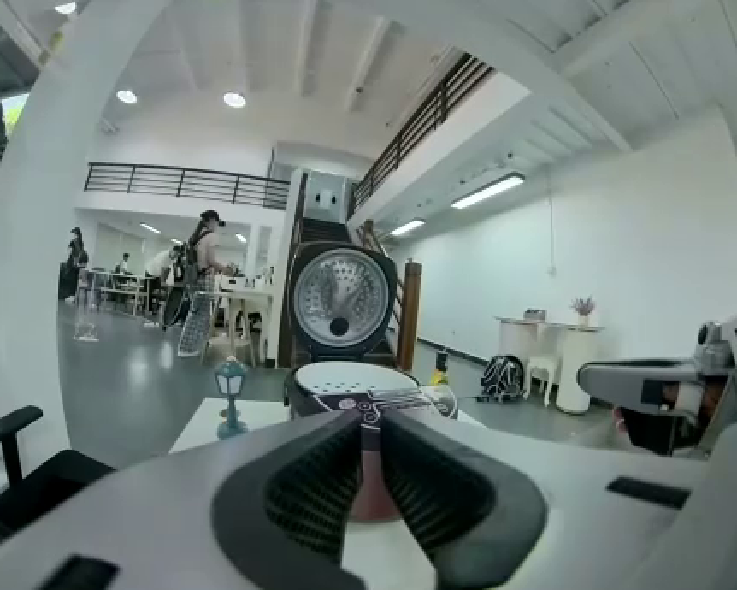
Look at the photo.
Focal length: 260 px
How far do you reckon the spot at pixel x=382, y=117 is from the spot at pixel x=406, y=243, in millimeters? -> It's about 3621 millimeters.
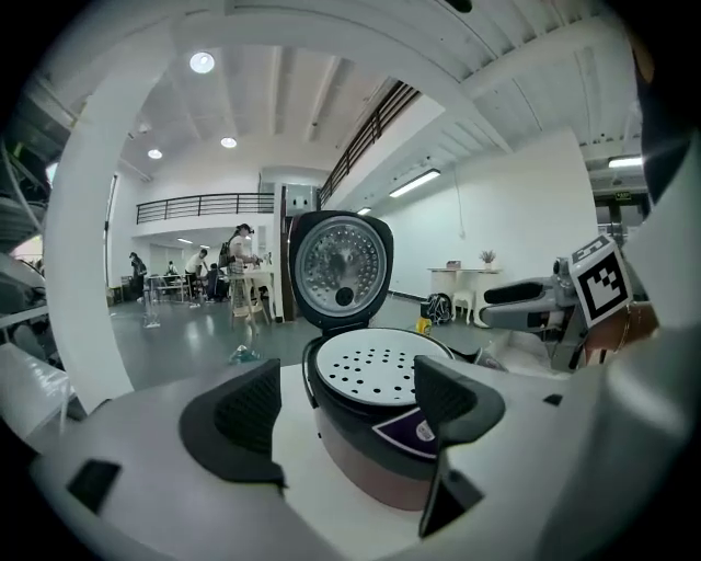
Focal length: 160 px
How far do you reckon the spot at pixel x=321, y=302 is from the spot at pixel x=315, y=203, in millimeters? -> It's about 6210 millimeters.
